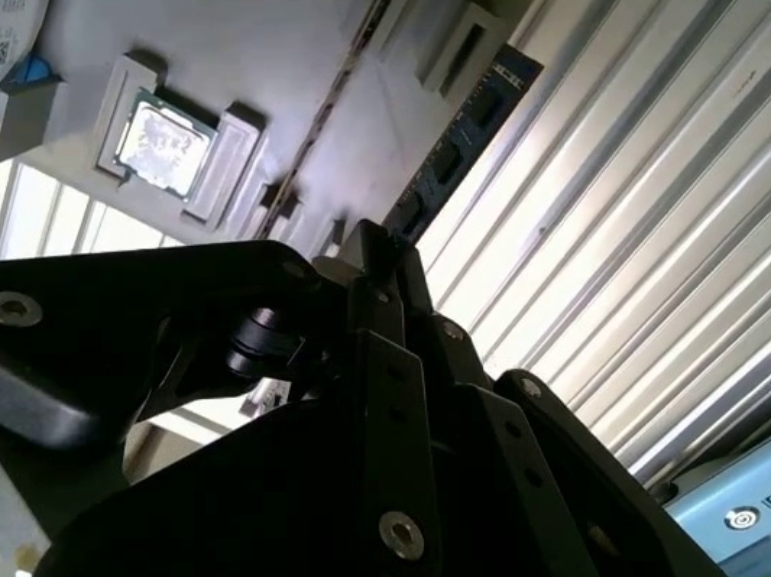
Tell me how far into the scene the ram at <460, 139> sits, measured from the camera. 14.0 cm.
